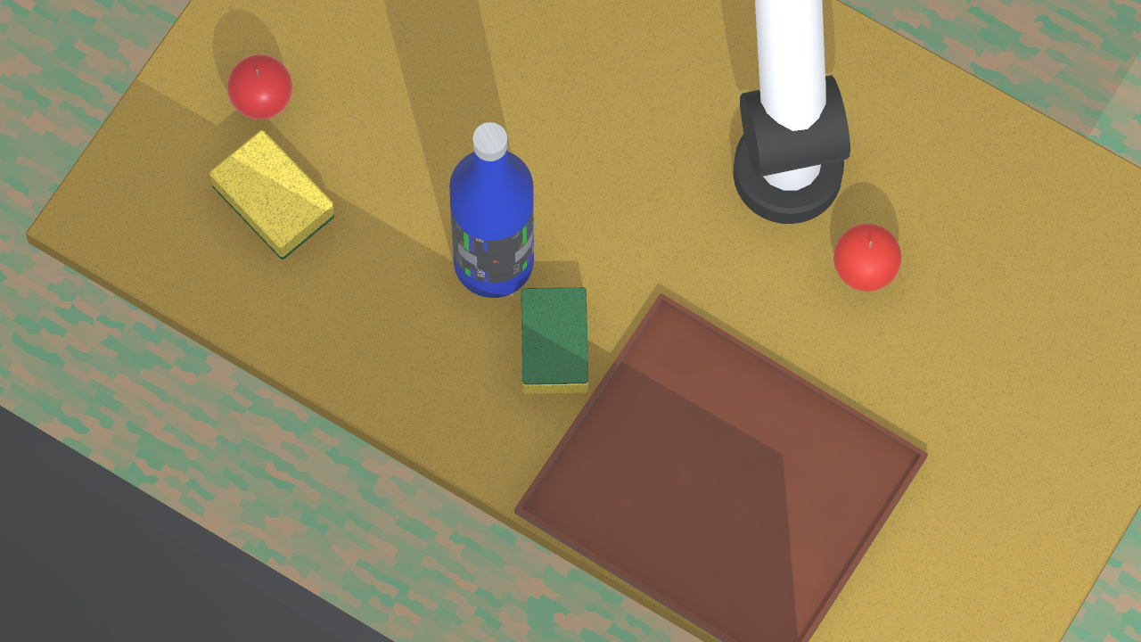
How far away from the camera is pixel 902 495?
3.775m

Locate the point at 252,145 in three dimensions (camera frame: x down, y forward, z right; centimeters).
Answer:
(-16.6, 385.4, -30.1)

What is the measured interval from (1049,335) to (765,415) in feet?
0.921

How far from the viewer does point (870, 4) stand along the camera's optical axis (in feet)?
16.187

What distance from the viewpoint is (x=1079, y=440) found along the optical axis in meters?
3.797

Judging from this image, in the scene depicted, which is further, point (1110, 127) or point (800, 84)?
point (1110, 127)

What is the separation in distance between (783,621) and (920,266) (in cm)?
37.5

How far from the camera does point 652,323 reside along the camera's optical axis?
3.830 metres

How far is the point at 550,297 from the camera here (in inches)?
149.85

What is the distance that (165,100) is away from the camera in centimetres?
390.7

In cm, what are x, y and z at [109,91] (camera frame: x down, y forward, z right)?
(-27.5, 488.7, -55.3)

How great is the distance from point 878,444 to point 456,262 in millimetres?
428

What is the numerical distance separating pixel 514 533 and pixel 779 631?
100.7cm

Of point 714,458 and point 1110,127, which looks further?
point 1110,127

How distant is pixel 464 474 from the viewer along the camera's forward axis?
3781 mm

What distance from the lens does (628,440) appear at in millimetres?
3790
